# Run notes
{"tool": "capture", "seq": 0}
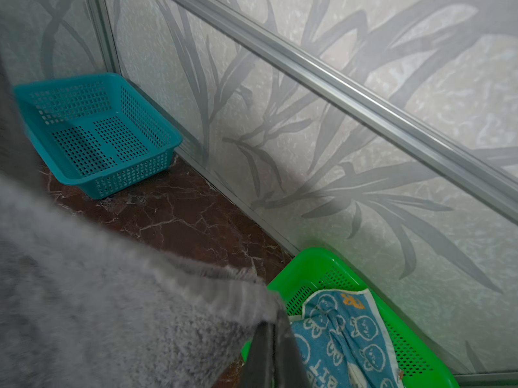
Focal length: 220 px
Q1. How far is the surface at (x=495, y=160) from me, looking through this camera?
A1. about 265 mm

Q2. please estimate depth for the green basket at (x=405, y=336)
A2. about 412 mm

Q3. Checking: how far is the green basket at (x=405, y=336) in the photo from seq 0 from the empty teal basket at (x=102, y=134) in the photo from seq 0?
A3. about 893 mm

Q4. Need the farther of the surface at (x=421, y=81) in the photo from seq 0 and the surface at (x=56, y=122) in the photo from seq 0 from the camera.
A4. the surface at (x=56, y=122) in the photo from seq 0

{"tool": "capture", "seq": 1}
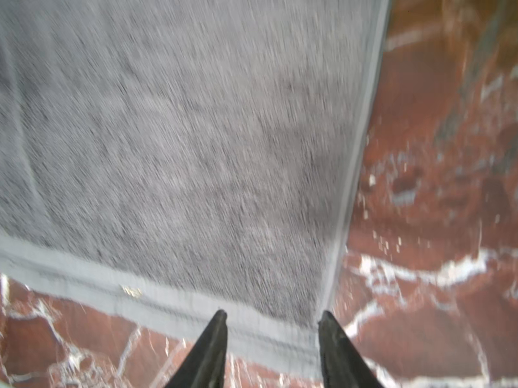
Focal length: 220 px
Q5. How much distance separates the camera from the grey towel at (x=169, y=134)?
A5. about 184 mm

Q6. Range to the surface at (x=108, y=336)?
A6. about 234 mm

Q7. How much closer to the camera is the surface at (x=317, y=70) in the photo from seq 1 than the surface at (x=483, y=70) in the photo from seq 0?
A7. 73 mm

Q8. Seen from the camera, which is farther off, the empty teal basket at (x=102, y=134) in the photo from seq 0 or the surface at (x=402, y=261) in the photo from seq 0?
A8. the empty teal basket at (x=102, y=134) in the photo from seq 0

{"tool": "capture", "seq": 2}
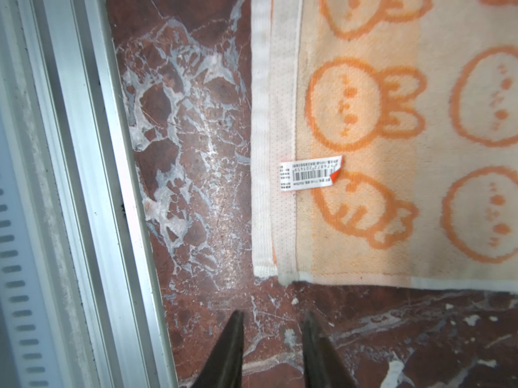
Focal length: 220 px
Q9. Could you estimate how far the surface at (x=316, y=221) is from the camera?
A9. about 138 mm

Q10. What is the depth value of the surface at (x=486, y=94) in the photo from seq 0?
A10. about 243 mm

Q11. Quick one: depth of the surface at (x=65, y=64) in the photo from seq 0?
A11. about 646 mm

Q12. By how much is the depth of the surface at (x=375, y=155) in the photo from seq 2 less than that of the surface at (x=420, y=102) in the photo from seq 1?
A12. 22 mm

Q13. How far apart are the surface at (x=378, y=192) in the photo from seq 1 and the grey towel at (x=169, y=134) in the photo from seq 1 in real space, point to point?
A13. about 170 mm

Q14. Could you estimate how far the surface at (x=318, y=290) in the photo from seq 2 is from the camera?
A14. about 141 mm

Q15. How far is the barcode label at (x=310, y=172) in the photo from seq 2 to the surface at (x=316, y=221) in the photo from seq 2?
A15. about 30 mm

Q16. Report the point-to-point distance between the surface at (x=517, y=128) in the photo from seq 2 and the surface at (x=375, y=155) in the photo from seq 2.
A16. about 73 mm

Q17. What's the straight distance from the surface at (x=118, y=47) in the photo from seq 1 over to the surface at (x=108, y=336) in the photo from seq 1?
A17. about 260 mm

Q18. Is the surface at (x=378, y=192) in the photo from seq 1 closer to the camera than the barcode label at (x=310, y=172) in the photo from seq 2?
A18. nope

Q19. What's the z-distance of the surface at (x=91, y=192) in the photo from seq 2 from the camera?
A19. about 163 mm

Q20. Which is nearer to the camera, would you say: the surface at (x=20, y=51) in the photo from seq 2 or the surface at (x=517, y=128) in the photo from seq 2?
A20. the surface at (x=517, y=128) in the photo from seq 2

